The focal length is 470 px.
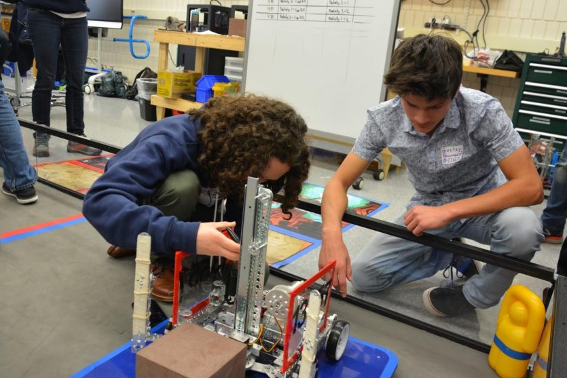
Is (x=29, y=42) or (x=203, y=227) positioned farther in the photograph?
(x=29, y=42)

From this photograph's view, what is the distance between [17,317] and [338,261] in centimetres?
83

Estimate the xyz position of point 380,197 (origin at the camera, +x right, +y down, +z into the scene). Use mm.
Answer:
(530, 44, 2540)

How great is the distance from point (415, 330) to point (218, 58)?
3.32 metres

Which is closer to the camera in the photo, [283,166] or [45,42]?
[283,166]

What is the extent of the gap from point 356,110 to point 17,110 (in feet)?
9.32

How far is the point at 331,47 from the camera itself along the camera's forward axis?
2888 millimetres

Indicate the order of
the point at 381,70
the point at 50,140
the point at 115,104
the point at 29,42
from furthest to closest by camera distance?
1. the point at 115,104
2. the point at 29,42
3. the point at 381,70
4. the point at 50,140

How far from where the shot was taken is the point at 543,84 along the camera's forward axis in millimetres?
3261

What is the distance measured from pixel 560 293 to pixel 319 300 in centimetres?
60

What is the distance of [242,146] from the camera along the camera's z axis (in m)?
1.11

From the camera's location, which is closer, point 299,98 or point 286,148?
point 286,148

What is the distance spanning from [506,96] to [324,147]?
1.78 m

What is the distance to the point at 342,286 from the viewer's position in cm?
120

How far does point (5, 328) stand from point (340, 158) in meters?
2.54

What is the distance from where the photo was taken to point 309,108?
3.06 meters

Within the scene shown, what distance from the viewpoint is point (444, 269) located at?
4.40 feet

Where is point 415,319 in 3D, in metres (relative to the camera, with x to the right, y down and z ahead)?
(0.39, 0.39, 1.38)

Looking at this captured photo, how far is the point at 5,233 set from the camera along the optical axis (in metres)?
1.65

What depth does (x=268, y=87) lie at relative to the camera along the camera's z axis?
10.6ft

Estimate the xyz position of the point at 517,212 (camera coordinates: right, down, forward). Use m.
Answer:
(0.63, 0.06, 1.26)

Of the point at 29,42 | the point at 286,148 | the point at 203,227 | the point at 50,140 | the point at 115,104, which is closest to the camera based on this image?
the point at 203,227

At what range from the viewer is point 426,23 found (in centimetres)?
405
